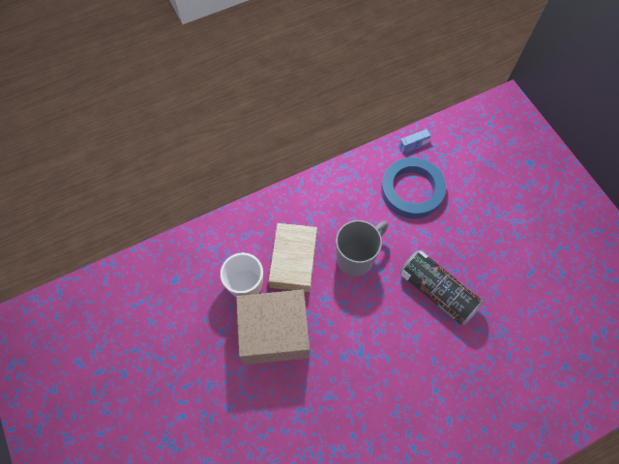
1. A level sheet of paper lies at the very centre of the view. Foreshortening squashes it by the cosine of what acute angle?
Approx. 23°.
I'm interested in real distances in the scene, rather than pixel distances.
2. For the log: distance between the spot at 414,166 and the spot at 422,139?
Approx. 5.7 centimeters.
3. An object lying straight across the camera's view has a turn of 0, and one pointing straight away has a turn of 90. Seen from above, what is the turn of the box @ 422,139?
Approx. 23°.
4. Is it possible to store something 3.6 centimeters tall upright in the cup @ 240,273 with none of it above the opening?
Yep.
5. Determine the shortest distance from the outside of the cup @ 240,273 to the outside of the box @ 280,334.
Approx. 0.5 centimeters.
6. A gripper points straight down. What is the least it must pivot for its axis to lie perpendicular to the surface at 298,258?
Approx. 0°.
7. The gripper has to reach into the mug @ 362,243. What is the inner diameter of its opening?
Approx. 6.9 centimeters.
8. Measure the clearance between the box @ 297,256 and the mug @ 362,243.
Approx. 3.6 centimeters.
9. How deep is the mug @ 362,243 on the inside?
Approx. 8.0 centimeters.
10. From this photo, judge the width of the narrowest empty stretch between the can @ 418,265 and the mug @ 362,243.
Approx. 4.4 centimeters.
